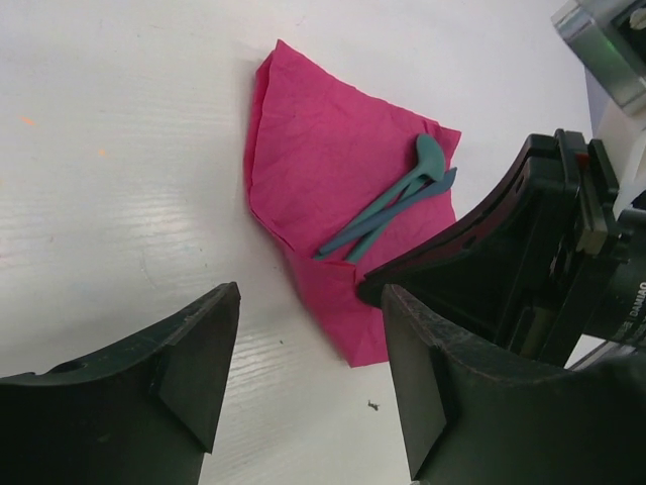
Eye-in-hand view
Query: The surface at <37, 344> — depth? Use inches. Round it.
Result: 6 in.
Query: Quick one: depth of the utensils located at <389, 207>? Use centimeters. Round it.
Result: 30 cm.
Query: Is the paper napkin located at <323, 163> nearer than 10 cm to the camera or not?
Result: No.
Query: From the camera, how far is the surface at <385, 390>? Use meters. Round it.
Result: 0.29 m.
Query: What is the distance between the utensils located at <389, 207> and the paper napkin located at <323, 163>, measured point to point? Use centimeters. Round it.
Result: 7 cm.
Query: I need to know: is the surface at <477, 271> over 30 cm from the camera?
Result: No.
